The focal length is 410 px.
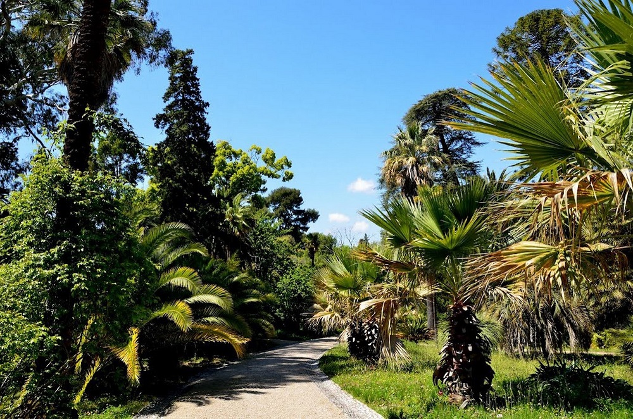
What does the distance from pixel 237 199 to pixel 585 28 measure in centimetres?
2286

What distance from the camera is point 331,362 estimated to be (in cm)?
1413

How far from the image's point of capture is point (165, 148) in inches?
757

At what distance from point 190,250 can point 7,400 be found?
6.84m

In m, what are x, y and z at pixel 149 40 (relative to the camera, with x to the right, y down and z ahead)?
(-6.79, -6.86, 16.62)

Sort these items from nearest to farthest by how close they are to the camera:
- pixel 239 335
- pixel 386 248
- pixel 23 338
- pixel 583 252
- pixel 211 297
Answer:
1. pixel 583 252
2. pixel 23 338
3. pixel 386 248
4. pixel 211 297
5. pixel 239 335

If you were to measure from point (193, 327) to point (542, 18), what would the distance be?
21.9 meters

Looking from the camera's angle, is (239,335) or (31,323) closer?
(31,323)

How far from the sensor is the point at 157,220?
1816 cm

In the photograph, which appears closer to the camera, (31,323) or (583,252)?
(583,252)

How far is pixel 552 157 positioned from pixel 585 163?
300 millimetres

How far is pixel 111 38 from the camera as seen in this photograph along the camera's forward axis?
11578mm

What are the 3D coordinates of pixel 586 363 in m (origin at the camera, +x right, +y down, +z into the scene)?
(7.83, 4.47, 11.85)

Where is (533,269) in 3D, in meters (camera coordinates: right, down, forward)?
(2.08, 0.58, 3.91)

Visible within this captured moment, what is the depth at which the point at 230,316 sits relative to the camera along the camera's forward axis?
12859 millimetres

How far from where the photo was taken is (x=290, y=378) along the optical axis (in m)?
11.7

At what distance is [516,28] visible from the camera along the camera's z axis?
21422 mm

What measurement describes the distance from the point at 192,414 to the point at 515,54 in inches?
852

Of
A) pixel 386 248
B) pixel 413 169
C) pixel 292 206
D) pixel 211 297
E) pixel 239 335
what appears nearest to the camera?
pixel 386 248

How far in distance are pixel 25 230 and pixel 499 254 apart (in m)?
6.20

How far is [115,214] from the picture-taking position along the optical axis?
6.58 meters

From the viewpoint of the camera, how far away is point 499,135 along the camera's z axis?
400 centimetres

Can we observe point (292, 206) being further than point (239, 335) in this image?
Yes
